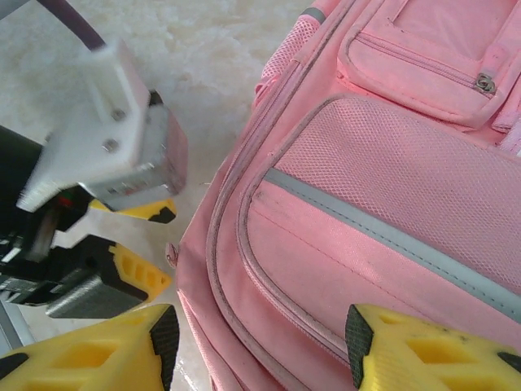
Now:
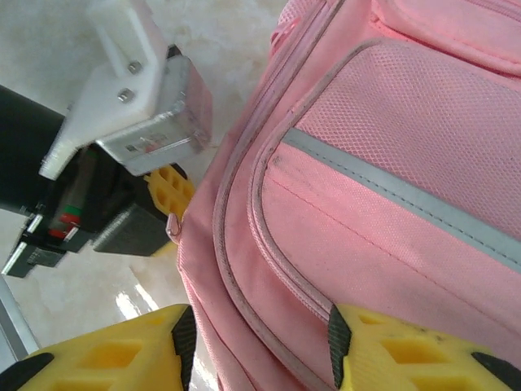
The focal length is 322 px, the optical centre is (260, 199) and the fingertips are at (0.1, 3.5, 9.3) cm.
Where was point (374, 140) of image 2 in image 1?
[339, 177]
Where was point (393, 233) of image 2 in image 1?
[354, 253]
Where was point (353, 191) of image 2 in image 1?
[321, 219]
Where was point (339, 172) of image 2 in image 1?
[310, 204]
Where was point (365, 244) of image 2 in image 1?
[332, 263]
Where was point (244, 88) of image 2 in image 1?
[239, 128]
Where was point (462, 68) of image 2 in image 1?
[410, 117]
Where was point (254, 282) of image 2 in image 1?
[241, 299]
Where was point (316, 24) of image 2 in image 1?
[292, 80]
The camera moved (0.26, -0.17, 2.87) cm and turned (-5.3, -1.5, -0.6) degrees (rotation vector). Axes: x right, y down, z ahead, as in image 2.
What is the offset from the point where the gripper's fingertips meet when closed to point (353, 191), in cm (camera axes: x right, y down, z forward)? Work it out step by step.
Match in image 1: (321, 219)
Lens distortion: too large to triangulate
Depth by eye ≈ 14.1 cm
Right of the camera = (x − centre x) × depth / focal length = (353 − 260) × 14.1 / 322 = 4.1 cm
Down from the camera = (y − centre y) × depth / focal length = (191 − 199) × 14.1 / 322 = -0.4 cm
From the fingertips = (right, down, depth) − fingertips = (4.1, -0.4, 14.1) − (0.1, 3.5, 9.3) = (4.0, -3.9, 4.8) cm
Would closing now pinch that exact spot? no
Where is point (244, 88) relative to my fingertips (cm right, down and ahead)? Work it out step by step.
Match in image 1: (239, 128)
Lens distortion: small
With the camera's turn undone = (239, 128) rotated by (5.3, 1.5, 0.6) degrees = (248, 96)
Disparity in y = 96 − 88 = 8 px, too small to triangulate
Depth by eye ≈ 27.4 cm
Right of the camera = (x − centre x) × depth / focal length = (244 − 260) × 27.4 / 322 = -1.4 cm
Down from the camera = (y − centre y) × depth / focal length = (88 − 199) × 27.4 / 322 = -9.4 cm
From the fingertips = (right, down, depth) − fingertips = (-1.4, -9.4, 27.4) − (0.1, 3.5, 9.3) = (-1.5, -12.9, 18.1) cm
Would closing now pinch that exact spot? no
